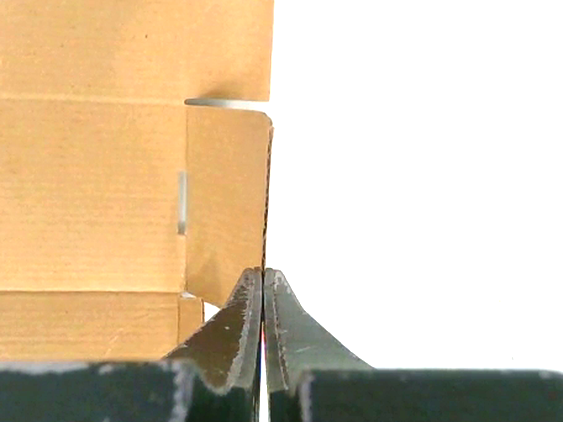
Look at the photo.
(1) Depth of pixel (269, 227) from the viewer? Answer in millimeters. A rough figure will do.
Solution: Estimated at 237 millimeters.
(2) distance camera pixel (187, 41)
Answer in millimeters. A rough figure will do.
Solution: I'd estimate 219 millimeters.
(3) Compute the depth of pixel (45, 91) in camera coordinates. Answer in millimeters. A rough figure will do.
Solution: It's about 213 millimeters away.
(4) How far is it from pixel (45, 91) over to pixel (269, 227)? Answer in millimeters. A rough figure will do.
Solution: Roughly 120 millimeters.
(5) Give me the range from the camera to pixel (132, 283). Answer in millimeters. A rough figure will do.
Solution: It's roughly 231 millimeters from the lens.
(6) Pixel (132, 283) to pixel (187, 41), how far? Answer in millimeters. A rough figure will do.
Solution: I'd say 116 millimeters.
